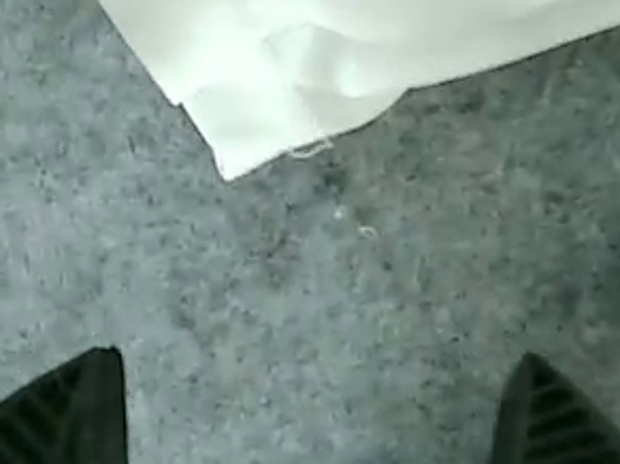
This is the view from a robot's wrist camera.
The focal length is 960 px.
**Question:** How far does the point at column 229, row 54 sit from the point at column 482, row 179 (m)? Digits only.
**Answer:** 0.061

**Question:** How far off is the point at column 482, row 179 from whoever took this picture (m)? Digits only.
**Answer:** 0.191

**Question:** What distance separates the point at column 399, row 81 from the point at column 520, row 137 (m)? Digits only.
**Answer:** 0.036

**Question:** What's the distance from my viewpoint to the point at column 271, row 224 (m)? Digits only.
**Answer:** 0.188

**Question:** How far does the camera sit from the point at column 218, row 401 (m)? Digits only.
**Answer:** 0.205

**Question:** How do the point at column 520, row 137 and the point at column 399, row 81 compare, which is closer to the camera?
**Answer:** point at column 399, row 81

